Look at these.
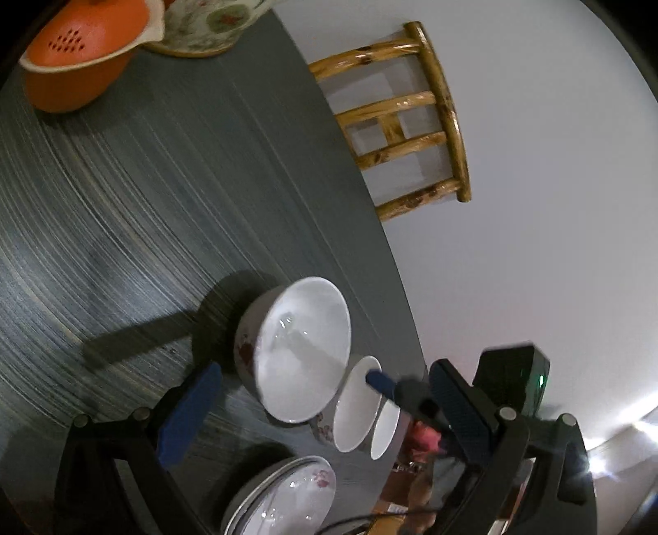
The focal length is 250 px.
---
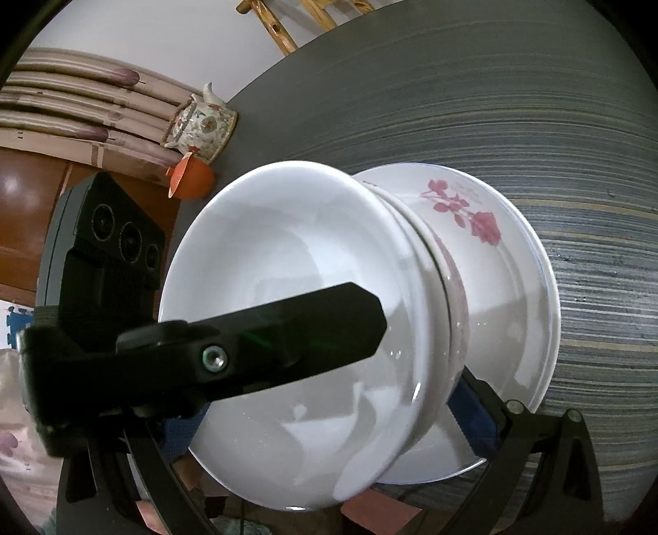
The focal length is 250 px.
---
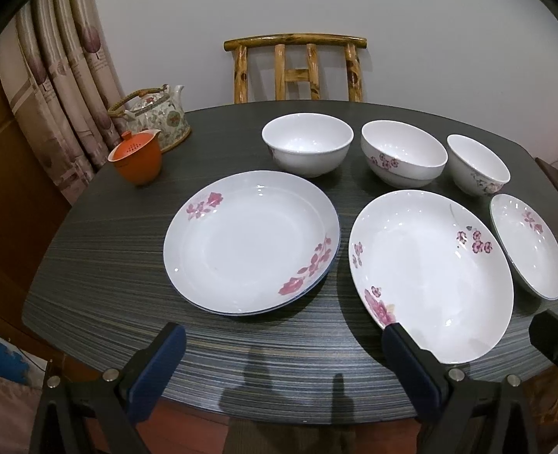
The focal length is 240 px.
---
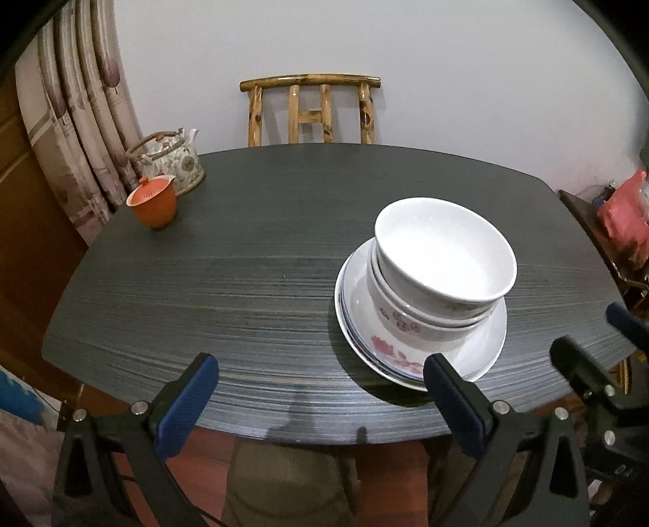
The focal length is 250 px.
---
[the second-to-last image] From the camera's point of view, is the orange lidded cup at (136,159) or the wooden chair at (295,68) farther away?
The wooden chair

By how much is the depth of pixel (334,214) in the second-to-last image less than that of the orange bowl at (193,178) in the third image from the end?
14.5 centimetres

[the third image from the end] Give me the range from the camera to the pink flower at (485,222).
10.8 centimetres

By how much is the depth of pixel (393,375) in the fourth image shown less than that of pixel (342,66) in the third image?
42.3 centimetres

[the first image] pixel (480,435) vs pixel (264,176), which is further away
Pixel (264,176)

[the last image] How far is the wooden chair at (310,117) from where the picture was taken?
61.8 centimetres

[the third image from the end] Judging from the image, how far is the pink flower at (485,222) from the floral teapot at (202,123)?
49.2 centimetres

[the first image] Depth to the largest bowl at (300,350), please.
22.9 centimetres

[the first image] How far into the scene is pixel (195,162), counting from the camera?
16.4 centimetres

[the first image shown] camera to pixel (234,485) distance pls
18.9 centimetres

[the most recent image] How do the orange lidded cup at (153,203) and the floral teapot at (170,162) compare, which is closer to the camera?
The orange lidded cup

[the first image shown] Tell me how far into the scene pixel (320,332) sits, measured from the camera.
23.5 centimetres

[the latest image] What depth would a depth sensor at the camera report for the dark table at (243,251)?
32.2 centimetres

